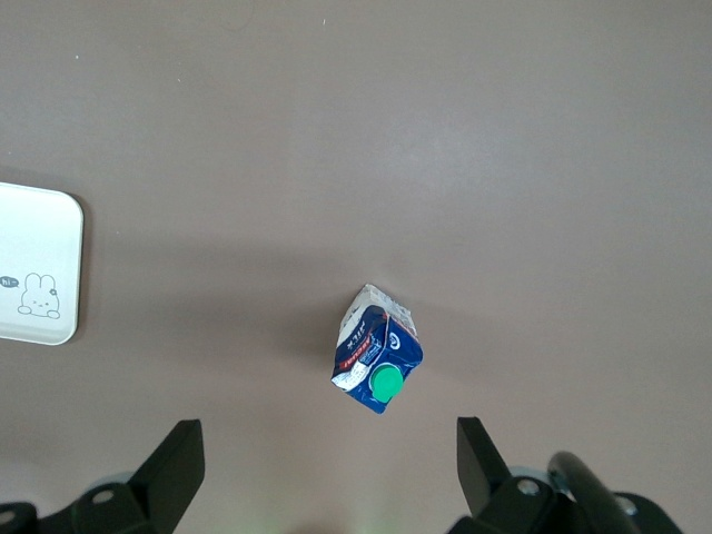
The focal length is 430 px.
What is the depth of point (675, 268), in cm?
60.3
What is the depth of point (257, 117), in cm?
57.2
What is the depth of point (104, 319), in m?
0.619
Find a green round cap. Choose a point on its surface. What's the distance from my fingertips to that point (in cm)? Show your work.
Where the fingertips would meet: pixel (330, 425), depth ≈ 16.4 cm
Green round cap: pixel (386, 378), depth ≈ 42.0 cm
Forward = object depth - fingertip depth = 42.0 - 16.4 = 25.6 cm
Right of the fingertips ≈ 3.8 cm
Down from the fingertips ≈ 4.8 cm
Straight-line distance = sqrt(forward^2 + right^2 + down^2) = sqrt(25.6^2 + 3.8^2 + 4.8^2) = 26.3 cm
